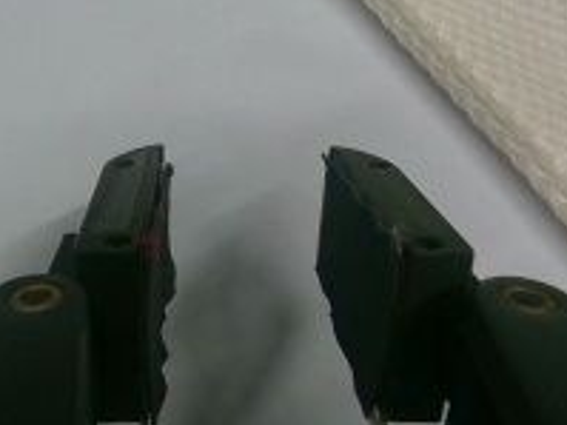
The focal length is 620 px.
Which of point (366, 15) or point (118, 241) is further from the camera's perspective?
point (366, 15)

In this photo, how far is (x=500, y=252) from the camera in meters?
0.13

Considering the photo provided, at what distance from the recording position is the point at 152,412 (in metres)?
0.08

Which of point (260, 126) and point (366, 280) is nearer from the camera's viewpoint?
point (366, 280)

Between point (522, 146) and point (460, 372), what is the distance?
74mm

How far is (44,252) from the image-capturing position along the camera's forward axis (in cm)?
11.8

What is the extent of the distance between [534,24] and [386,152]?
5.3cm

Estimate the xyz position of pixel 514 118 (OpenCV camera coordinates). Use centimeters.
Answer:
(4.9, -2.1, 14.2)

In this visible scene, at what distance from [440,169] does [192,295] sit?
2.37 inches

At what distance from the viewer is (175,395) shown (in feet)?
0.36

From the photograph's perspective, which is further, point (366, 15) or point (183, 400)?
point (366, 15)

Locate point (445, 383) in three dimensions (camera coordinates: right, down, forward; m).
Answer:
(0.020, 0.022, 0.084)

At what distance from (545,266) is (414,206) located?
58 mm

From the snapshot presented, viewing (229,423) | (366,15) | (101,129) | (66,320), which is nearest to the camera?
(66,320)

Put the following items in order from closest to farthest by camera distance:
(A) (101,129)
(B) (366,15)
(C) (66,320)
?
1. (C) (66,320)
2. (A) (101,129)
3. (B) (366,15)

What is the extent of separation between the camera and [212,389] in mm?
112

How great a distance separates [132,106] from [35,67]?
2.6cm

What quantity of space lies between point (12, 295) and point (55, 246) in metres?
0.05

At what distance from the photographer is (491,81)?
0.14 metres

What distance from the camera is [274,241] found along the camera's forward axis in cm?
12.7

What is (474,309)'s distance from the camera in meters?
0.08

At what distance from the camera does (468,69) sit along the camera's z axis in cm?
14.5

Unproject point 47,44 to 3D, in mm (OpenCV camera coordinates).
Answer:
(-57, -40, 141)
